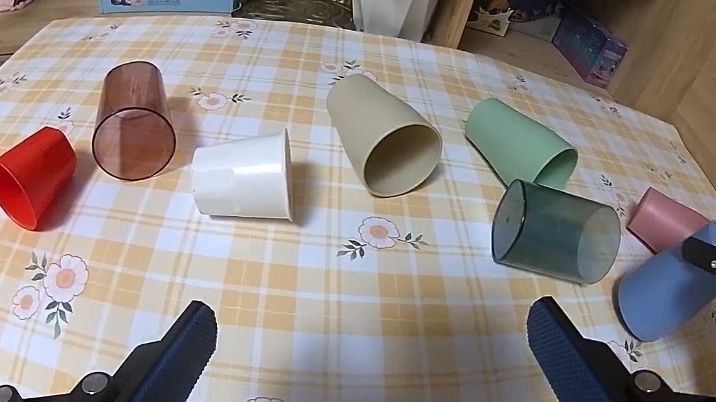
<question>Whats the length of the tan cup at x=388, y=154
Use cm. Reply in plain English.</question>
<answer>In real life, the tan cup at x=388, y=154 is about 11.5 centimeters long.</answer>
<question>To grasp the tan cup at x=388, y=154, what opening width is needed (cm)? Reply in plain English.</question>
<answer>The tan cup at x=388, y=154 is roughly 6.3 centimeters across.</answer>
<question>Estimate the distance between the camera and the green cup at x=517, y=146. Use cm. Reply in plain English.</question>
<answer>Along the camera's viewing axis, the green cup at x=517, y=146 is 32.5 centimeters out.</answer>
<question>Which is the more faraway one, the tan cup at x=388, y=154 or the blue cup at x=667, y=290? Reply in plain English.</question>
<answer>Of the tan cup at x=388, y=154 and the blue cup at x=667, y=290, the one with the larger depth is the tan cup.</answer>
